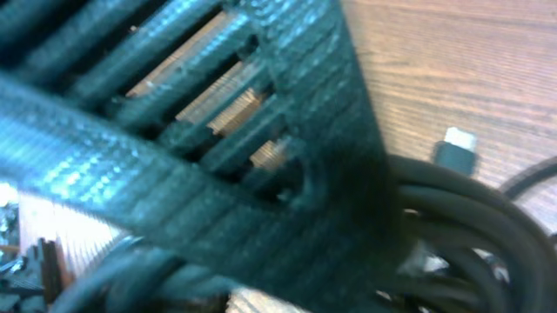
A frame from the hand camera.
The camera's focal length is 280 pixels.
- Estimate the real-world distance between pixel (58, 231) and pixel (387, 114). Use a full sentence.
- The 3D distance between pixel (58, 231) and pixel (387, 114) comes to 50.8 cm.
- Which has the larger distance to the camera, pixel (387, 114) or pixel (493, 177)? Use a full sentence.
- Out of pixel (387, 114) and pixel (493, 177), the one further from the camera is pixel (387, 114).
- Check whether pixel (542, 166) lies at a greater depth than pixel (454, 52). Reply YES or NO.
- NO
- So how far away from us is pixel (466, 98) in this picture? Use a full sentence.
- Along the camera's viewing axis, pixel (466, 98) is 27.5 cm out.
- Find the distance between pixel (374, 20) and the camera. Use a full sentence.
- The distance from the camera to pixel (374, 20) is 39.7 cm.
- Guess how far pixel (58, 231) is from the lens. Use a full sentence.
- From where the picture was taken, pixel (58, 231) is about 43.9 cm away.
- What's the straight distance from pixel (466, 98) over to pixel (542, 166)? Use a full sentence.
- Measured point to point, pixel (466, 98) and pixel (542, 166) are 8.8 cm apart.
